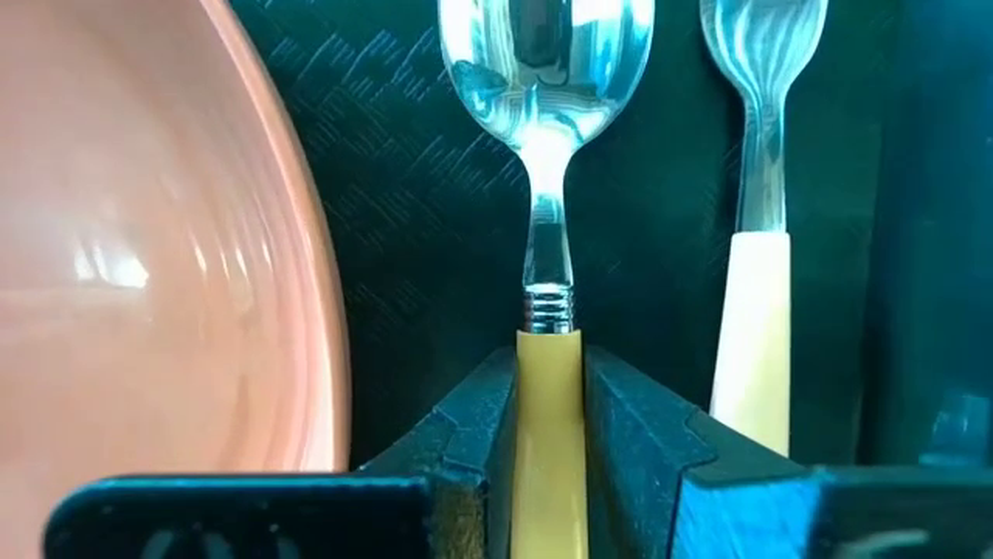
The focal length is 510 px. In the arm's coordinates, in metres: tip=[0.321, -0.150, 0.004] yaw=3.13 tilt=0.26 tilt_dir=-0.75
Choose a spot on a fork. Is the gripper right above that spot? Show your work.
Fork: pixel (757, 185)
Spot straight below the gripper: (553, 367)
Error right in the picture: about 0.041 m
Error up in the picture: about 0.038 m
Picture right, in the arm's axes = (cos(yaw), sin(yaw)) = (cos(3.13), sin(3.13)) = (-1.000, 0.012)
Picture up, in the arm's axes = (-sin(yaw), cos(yaw)) = (-0.012, -1.000)
Move = error right * picture right + error up * picture up = 0.041 * (-1.000, 0.012) + 0.038 * (-0.012, -1.000) = (-0.041, -0.038) m
New position = tip + move = (0.321, -0.150) + (-0.041, -0.038) = (0.280, -0.188) m
Distance to move = sqrt((-0.041)^2 + (-0.038)^2) = 0.056 m
Lined up (within 0.02 m)? 0.056 >= 0.02, so no
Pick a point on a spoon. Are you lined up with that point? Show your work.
Spoon: pixel (542, 93)
Spot straight below the gripper: (553, 367)
Error right in the picture: about -0.003 m
Error up in the picture: about 0.056 m
Picture right, in the arm's axes = (cos(yaw), sin(yaw)) = (cos(3.13), sin(3.13)) = (-1.000, 0.012)
Picture up, in the arm's axes = (-sin(yaw), cos(yaw)) = (-0.012, -1.000)
Move = error right * picture right + error up * picture up = -0.003 * (-1.000, 0.012) + 0.056 * (-0.012, -1.000) = (0.002, -0.056) m
New position = tip + move = (0.321, -0.150) + (0.002, -0.056) = (0.323, -0.206) m
Distance to move = sqrt(0.002^2 + (-0.056)^2) = 0.056 m
Lined up (within 0.02 m)? 0.056 >= 0.02, so no
